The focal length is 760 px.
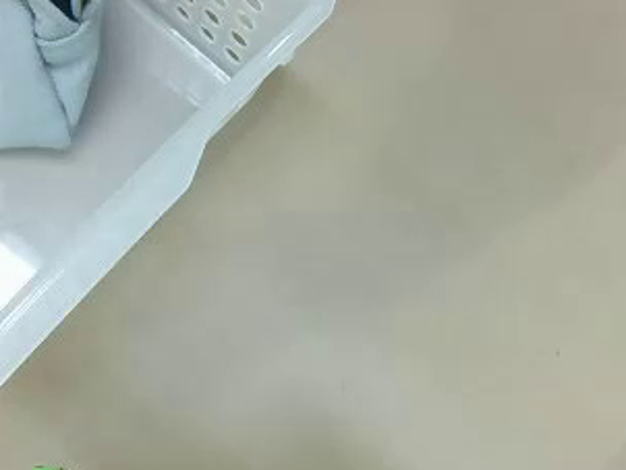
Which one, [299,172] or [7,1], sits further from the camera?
[299,172]

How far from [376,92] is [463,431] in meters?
0.124

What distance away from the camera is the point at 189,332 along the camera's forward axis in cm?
24.5

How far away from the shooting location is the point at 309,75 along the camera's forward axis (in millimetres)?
271

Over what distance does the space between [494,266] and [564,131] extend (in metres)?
0.062

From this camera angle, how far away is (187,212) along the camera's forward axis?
0.253 metres

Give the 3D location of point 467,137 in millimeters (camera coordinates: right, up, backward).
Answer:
(57, 36, -272)

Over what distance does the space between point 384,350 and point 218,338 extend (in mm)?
56

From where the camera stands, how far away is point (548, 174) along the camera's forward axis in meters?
0.273

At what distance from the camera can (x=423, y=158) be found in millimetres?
269

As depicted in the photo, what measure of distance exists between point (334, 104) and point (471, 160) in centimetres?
5.3

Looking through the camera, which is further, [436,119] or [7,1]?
[436,119]

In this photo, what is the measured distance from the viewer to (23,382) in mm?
233

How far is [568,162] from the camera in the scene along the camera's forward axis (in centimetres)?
27.5

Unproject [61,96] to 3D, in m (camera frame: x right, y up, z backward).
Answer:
(-0.081, 0.046, -0.232)

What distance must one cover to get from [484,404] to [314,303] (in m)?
0.068

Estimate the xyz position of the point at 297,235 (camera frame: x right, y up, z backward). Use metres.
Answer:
(-0.005, 0.000, -0.256)

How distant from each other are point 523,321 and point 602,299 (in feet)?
0.110

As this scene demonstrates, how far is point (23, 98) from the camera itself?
0.229 meters

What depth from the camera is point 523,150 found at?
27.4cm
